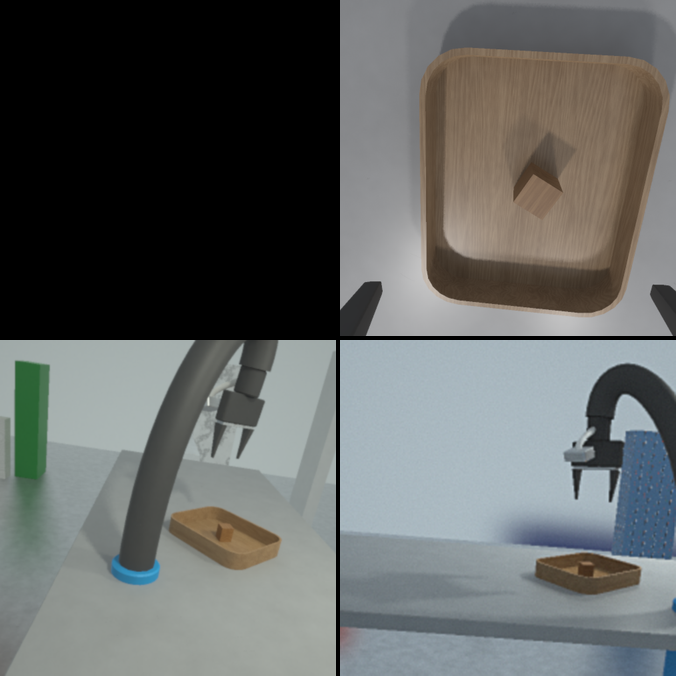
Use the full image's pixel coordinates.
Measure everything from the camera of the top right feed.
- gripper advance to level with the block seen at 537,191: 0.153 m.
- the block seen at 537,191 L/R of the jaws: Right.
